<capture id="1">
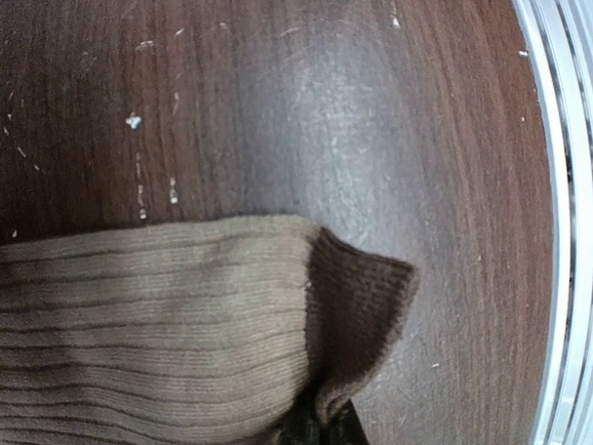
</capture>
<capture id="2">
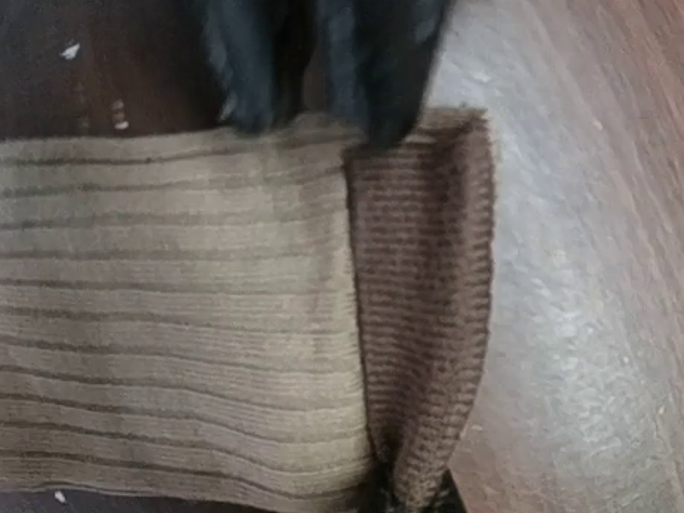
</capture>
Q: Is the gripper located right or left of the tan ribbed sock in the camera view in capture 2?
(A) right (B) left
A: A
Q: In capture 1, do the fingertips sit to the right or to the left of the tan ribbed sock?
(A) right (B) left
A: A
